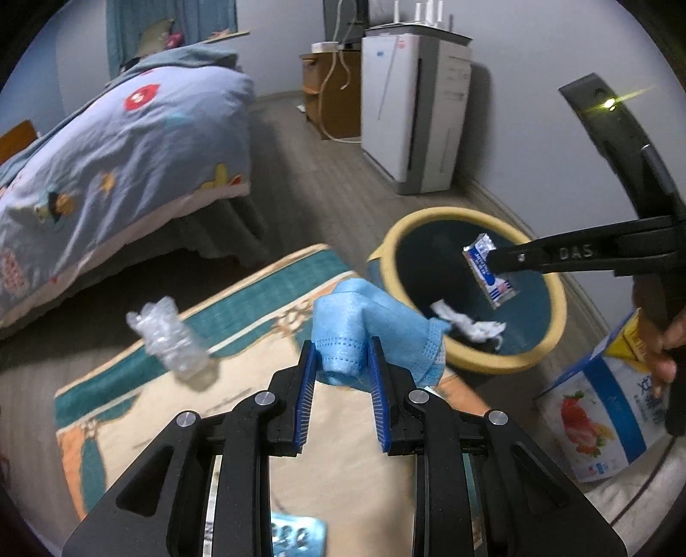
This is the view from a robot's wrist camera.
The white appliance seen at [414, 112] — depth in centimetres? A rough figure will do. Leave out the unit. 65
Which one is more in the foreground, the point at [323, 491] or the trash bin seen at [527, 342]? point at [323, 491]
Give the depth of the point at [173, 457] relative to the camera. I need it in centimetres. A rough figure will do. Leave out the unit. 4
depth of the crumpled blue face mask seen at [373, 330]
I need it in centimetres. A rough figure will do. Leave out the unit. 13
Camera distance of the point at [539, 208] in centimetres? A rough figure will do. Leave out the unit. 60
